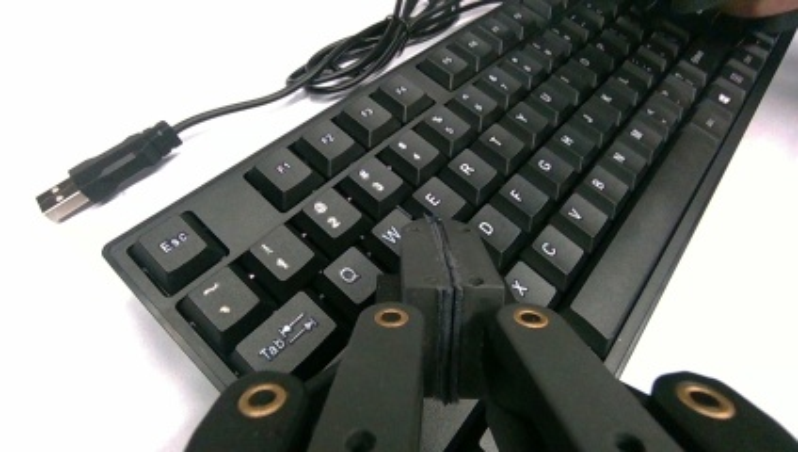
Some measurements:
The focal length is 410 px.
Q: I'd like to know the width of the USB plug at [110, 170]. Answer in mm. Answer in a sentence.
A: Width-wise, the USB plug at [110, 170] comes in at 13 millimetres.
Q: Hey, which is nearer the camera, the keyboard or the USB plug at [110, 170]? Answer in a sentence.
A: Looking at the keyboard and the USB plug at [110, 170], the camera sits closer to the USB plug.
Q: What is the direct line distance between the keyboard at [550, 132] and the USB plug at [110, 170]? Answer in mm. Answer in a sentence.
A: From the keyboard at [550, 132] to the USB plug at [110, 170] it is 158 millimetres.
